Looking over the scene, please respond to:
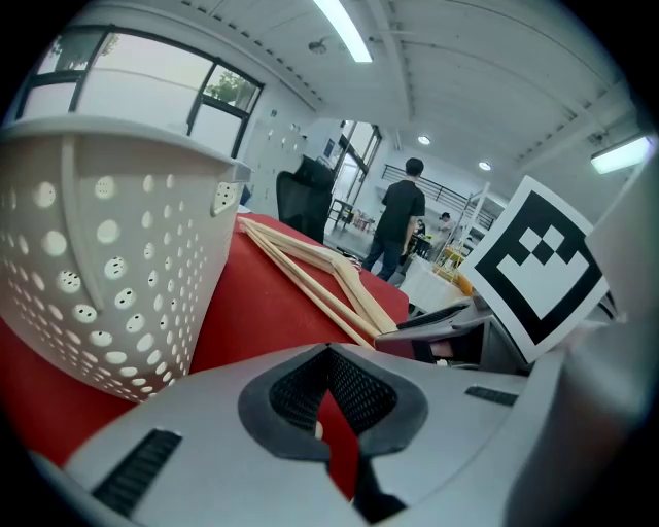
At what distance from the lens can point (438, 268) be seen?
1.124m

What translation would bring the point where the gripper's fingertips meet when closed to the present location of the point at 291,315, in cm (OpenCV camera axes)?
(-5.3, 1.1, 8.3)

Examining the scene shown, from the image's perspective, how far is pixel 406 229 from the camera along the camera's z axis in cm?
151.9

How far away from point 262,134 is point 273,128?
19.2 centimetres

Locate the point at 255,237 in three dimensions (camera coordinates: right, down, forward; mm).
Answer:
(-157, -63, 326)

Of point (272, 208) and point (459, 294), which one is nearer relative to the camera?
point (459, 294)

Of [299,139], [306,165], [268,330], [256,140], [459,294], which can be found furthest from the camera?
[299,139]

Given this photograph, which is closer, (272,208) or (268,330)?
(268,330)

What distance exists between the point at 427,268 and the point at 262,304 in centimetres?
137.3

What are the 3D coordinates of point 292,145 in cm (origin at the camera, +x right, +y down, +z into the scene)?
(-57.0, -202.5, 222.2)

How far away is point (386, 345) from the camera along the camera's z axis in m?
0.138

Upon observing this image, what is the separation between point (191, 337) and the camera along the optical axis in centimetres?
9.1

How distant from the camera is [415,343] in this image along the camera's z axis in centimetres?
10.7

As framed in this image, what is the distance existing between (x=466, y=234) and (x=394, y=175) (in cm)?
433.4

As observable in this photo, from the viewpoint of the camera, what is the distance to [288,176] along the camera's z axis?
32.77 inches

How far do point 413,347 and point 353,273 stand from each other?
0.719 ft

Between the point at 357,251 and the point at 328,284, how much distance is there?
278.1 centimetres

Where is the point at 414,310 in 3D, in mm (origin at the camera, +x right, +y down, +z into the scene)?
(1246, 640, 2007)

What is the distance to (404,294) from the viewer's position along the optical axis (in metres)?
0.396

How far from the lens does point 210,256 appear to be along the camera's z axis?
0.394ft

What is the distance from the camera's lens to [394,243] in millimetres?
1600

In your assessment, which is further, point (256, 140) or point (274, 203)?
point (274, 203)

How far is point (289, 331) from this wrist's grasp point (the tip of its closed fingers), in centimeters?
8.1

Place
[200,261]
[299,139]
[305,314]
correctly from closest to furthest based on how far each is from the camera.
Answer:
[200,261]
[305,314]
[299,139]

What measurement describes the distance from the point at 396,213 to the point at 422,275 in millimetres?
742

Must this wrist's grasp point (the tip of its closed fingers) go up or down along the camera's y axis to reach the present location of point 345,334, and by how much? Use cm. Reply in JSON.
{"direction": "down", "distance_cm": 3.8}

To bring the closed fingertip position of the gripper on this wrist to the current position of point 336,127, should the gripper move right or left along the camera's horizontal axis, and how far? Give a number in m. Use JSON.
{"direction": "right", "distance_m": 0.230}
